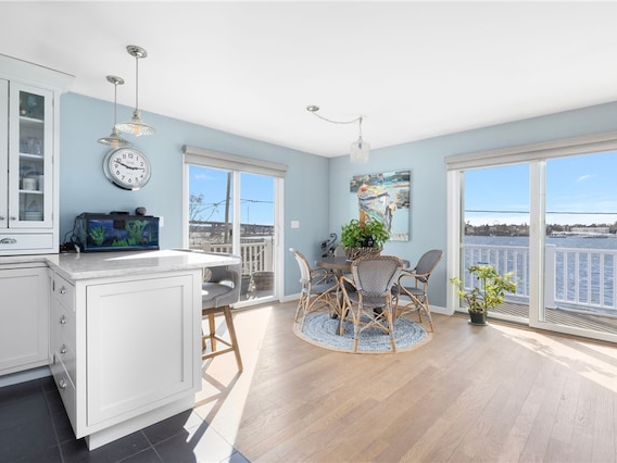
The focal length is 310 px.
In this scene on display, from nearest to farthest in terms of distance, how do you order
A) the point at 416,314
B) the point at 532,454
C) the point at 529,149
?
the point at 532,454 → the point at 529,149 → the point at 416,314

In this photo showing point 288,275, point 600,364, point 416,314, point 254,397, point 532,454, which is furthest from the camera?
point 288,275

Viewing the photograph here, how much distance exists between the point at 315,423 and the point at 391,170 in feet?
12.3

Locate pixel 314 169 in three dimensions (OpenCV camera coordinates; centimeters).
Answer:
(10, -107, 531)

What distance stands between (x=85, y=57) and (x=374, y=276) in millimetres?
2894

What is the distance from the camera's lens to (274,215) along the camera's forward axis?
4.80m

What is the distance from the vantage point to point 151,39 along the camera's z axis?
81.8 inches

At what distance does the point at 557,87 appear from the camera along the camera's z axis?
273 cm

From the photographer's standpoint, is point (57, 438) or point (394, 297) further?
point (394, 297)

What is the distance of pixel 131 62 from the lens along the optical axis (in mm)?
2373

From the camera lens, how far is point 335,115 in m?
3.44

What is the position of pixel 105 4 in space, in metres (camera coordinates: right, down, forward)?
(-1.14, -1.27, 1.76)

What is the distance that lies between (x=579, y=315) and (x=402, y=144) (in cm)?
305

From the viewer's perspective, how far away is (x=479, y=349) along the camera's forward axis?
290cm

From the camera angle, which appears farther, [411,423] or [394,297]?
[394,297]

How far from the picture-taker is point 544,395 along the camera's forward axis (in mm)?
2094

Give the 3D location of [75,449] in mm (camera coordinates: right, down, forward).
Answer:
(-1193, 1116, 1604)

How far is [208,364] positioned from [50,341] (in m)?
1.14

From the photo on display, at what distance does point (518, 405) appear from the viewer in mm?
1967

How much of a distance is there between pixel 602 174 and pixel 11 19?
202 inches

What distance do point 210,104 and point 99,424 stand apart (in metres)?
2.78

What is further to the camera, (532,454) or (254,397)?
(254,397)

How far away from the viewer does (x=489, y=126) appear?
3.79 metres
